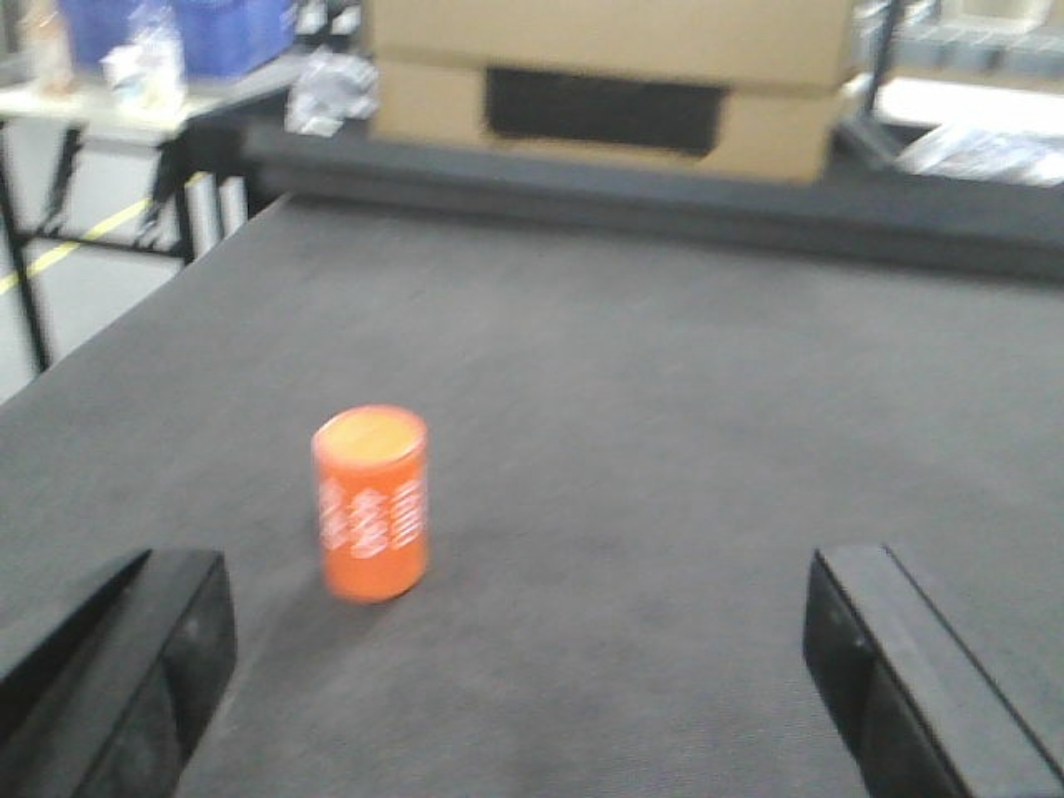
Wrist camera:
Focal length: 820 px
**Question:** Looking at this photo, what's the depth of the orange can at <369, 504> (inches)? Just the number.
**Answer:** 14

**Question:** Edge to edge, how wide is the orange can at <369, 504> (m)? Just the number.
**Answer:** 0.05

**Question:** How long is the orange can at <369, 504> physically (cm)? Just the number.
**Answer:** 9

